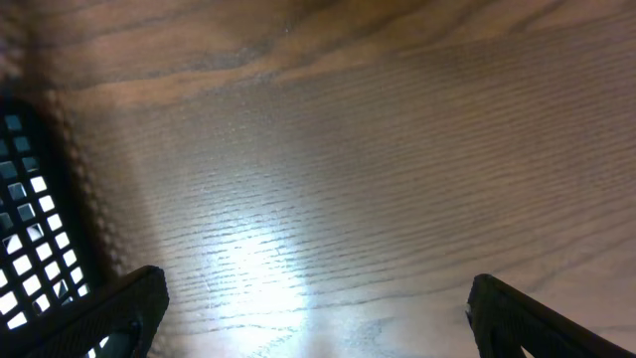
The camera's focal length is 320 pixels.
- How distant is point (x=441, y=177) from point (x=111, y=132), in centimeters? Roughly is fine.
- 22 centimeters.
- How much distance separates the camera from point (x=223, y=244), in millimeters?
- 225 millimeters.
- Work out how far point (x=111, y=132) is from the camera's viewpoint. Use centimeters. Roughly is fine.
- 21 centimeters.
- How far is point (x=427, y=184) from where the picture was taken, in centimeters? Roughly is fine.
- 21 centimeters.
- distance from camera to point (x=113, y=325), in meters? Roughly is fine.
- 0.07 meters.
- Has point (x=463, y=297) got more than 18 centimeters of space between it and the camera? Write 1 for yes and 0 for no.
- 1
